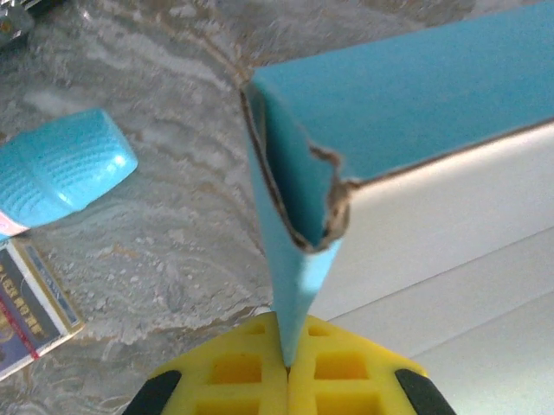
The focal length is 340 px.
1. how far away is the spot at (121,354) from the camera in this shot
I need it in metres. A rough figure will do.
approx. 0.19 metres
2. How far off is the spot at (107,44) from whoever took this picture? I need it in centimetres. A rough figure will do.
approx. 21 centimetres
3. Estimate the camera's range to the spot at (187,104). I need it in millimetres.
approx. 212 millimetres
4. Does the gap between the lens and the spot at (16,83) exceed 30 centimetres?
no
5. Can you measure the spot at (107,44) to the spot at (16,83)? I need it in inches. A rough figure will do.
approx. 2 inches
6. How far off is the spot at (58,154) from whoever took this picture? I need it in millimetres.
approx. 155 millimetres
